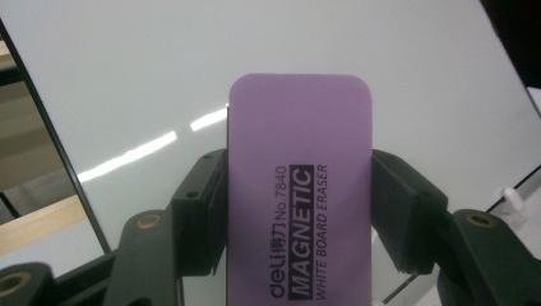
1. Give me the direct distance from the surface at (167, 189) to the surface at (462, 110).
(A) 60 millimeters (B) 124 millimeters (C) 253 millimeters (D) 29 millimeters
C
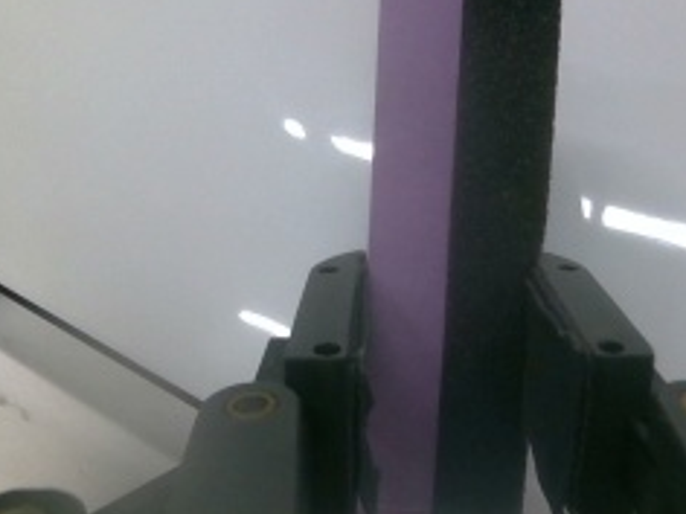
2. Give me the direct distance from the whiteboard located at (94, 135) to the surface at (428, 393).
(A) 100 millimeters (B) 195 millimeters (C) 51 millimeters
B
